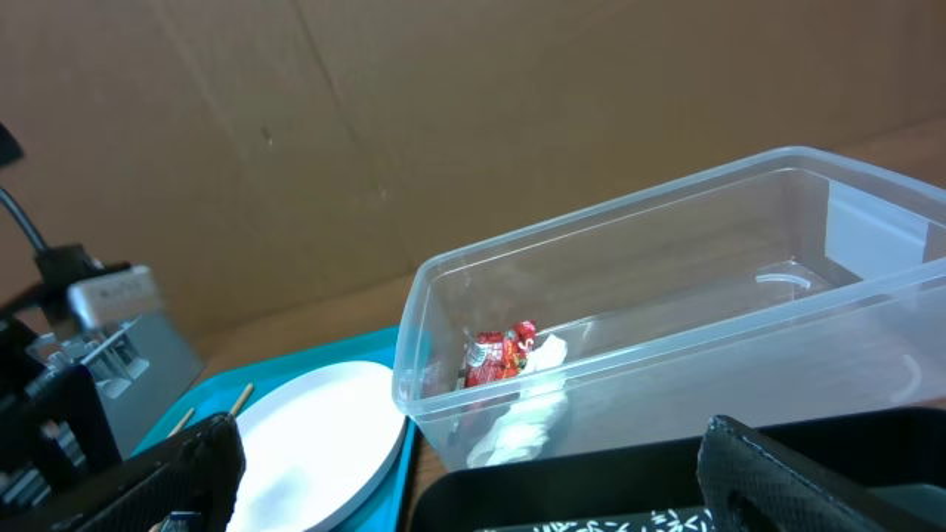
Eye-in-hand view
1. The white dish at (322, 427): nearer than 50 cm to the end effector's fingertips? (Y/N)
Y
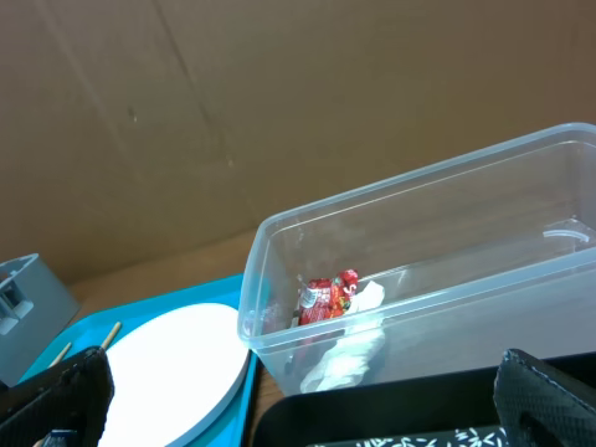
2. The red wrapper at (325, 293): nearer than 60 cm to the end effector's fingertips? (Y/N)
Y
